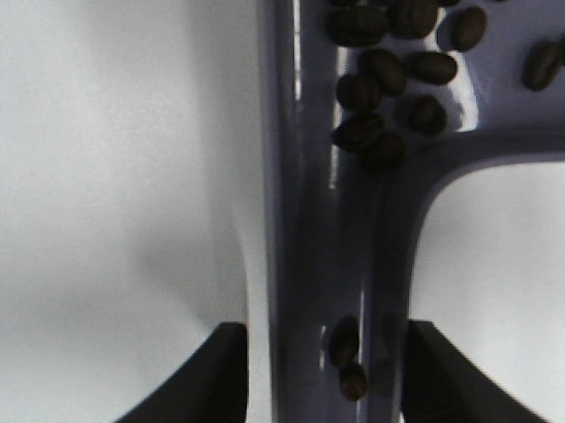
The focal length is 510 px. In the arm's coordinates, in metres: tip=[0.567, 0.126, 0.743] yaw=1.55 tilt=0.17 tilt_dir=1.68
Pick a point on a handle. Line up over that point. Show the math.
Handle: at (325, 258)
Spot straight below the gripper: (314, 330)
Error right in the picture: about 0.003 m
Error up in the picture: about 0.020 m
Picture right, in the arm's axes = (cos(yaw), sin(yaw)) = (cos(1.55), sin(1.55)) = (0.021, 1.000)
Picture up, in the arm's axes = (-sin(yaw), cos(yaw)) = (-1.000, 0.021)
Move = error right * picture right + error up * picture up = 0.003 * (0.021, 1.000) + 0.020 * (-1.000, 0.021) = (-0.020, 0.003) m
Goal = tip + move = (0.567, 0.126) + (-0.020, 0.003) = (0.547, 0.129) m
Length of the move = sqrt((-0.020)^2 + 0.003^2) = 0.02022 m
Lined up before the move (within 0.02 m)? 0.02022 >= 0.02, so no
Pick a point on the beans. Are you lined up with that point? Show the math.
Beans: at (393, 73)
Spot straight below the gripper: (314, 330)
Error right in the picture: about 0.017 m
Error up in the picture: about 0.065 m
Picture right, in the arm's axes = (cos(yaw), sin(yaw)) = (cos(1.55), sin(1.55)) = (0.021, 1.000)
Picture up, in the arm's axes = (-sin(yaw), cos(yaw)) = (-1.000, 0.021)
Move = error right * picture right + error up * picture up = 0.017 * (0.021, 1.000) + 0.065 * (-1.000, 0.021) = (-0.065, 0.018) m
Goal = tip + move = (0.567, 0.126) + (-0.065, 0.018) = (0.502, 0.144) m
Length of the move = sqrt((-0.065)^2 + 0.018^2) = 0.067 m
Lined up (within 0.02 m)? 0.067 >= 0.02, so no
